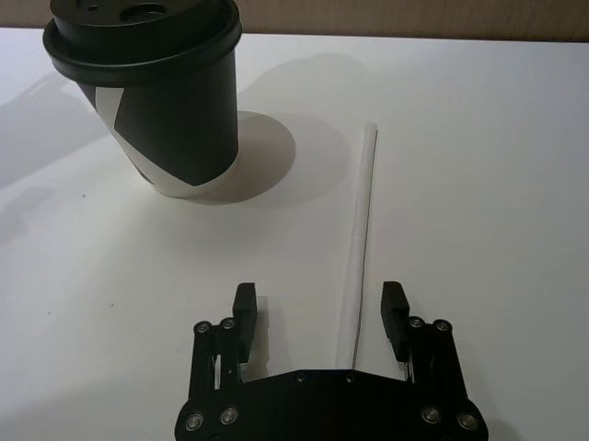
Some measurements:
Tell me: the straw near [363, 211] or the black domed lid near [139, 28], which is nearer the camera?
The black domed lid.
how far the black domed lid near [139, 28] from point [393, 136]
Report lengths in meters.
Roughly 0.179 metres.
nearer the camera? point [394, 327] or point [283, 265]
Point [394, 327].
